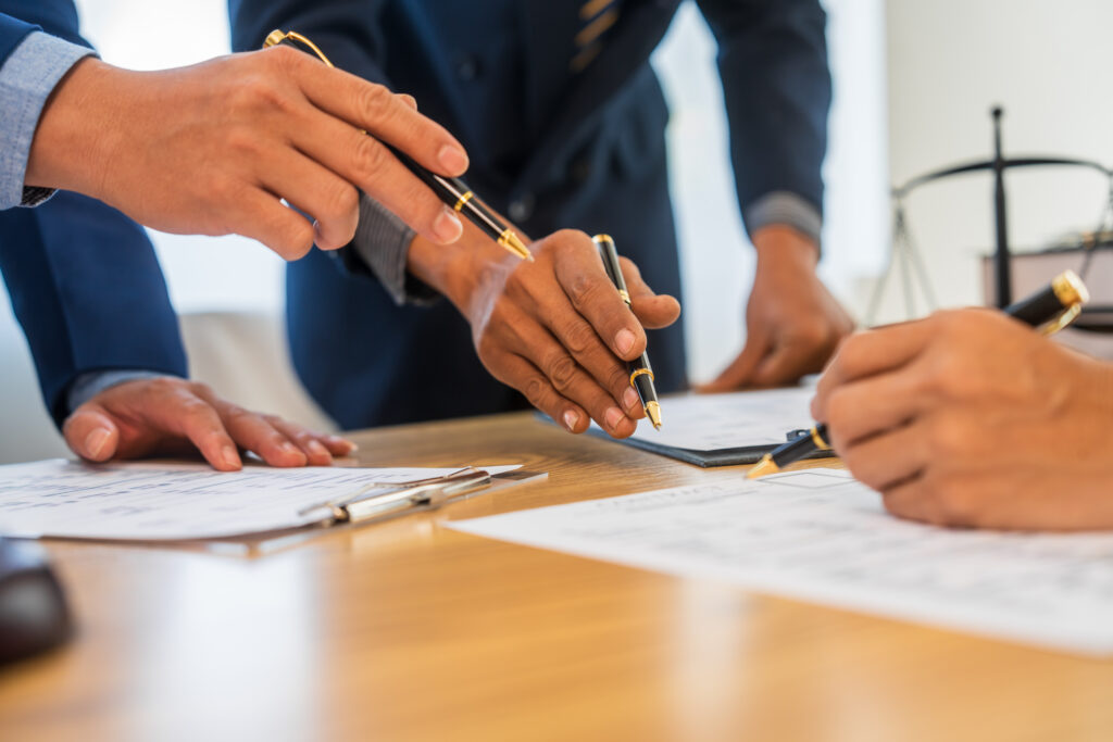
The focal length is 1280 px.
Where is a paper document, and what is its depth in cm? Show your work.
Pixel: (726, 425)
Edges: (603, 434), (808, 412)
Span in pixels = √((808 - 603)² + (434 - 412)²) = 206 px
Physical span ≈ 12.4 cm
Distance from the camera = focal length · physical span / span in pixels = 1280 · 12.4 / 206 = 77.0 cm
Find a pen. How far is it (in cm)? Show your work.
Pixel: (1026, 311)
Edges: (746, 477), (1083, 287)
Span in pixels = √((1083 - 746)² + (477 - 287)²) = 387 px
Physical span ≈ 15.2 cm
Distance from the camera = focal length · physical span / span in pixels = 1280 · 15.2 / 387 = 50.3 cm
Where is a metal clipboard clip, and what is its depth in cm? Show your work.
Pixel: (399, 498)
Edges: (298, 513), (490, 477)
Span in pixels = √((490 - 298)² + (513 - 477)²) = 195 px
Physical span ≈ 8.8 cm
Distance from the camera = focal length · physical span / span in pixels = 1280 · 8.8 / 195 = 57.8 cm
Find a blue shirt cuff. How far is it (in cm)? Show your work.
Pixel: (101, 384)
Edges: (65, 397), (167, 374)
Span in pixels = √((167 - 65)² + (397 - 374)²) = 105 px
Physical span ≈ 6.9 cm
Distance from the camera = focal length · physical span / span in pixels = 1280 · 6.9 / 105 = 84.1 cm
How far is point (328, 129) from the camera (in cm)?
63.0
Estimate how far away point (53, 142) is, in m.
0.63
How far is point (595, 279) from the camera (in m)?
0.71
